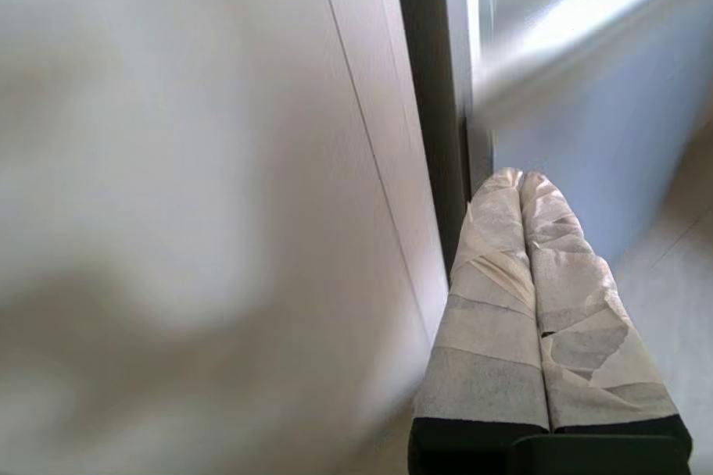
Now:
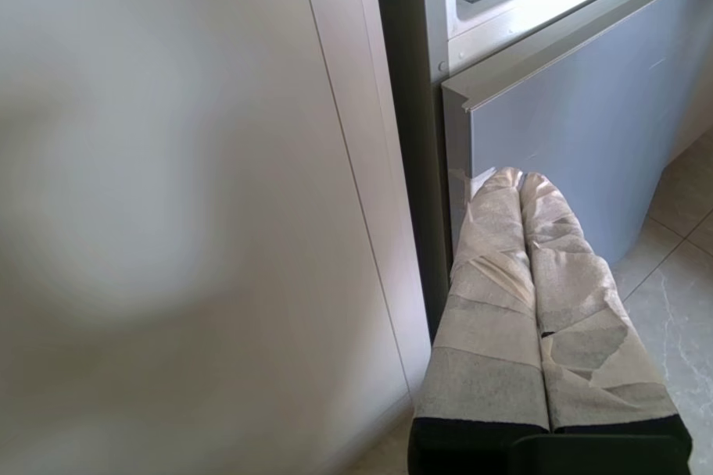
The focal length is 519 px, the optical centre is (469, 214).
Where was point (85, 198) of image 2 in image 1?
[159, 242]
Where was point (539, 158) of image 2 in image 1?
[555, 159]
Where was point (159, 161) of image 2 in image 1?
[219, 205]
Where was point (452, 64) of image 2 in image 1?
[475, 90]
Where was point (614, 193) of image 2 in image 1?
[628, 184]
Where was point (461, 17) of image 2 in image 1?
[484, 51]
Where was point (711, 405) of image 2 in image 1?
out of view
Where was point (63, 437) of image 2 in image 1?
[143, 429]
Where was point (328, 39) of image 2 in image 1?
[363, 84]
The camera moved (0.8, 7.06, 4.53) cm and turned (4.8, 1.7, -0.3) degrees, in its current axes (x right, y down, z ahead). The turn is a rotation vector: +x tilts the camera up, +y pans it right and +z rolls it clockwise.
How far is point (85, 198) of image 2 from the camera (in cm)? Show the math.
Match in image 1: (159, 242)
Lens distortion: small
Corrected for the turn = (159, 242) rotated by (-4.8, -1.7, 0.3) degrees = (135, 285)
Disparity in y = 285 − 198 = 87 px
Pixels from centre = 285 − 214 = 71 px
Depth = (focal length × move down − pixels from centre × move ahead) ÷ disparity = (519 × 7.06 − 71 × 4.53) ÷ 87 = (3664.14 − 321.63) ÷ 87 = 3342.51 ÷ 87 = 38.4 cm
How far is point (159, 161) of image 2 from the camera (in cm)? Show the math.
Match in image 1: (219, 205)
Lens distortion: small
Corrected for the turn = (219, 205) rotated by (-4.8, -1.7, 0.3) degrees = (199, 247)
Disparity in y = 247 − 161 = 86 px
Pixels from centre = 247 − 214 = 33 px
Depth = (focal length × move down − pixels from centre × move ahead) ÷ disparity = (519 × 7.06 − 33 × 4.53) ÷ 86 = (3664.14 − 149.49) ÷ 86 = 3514.65 ÷ 86 = 40.9 cm
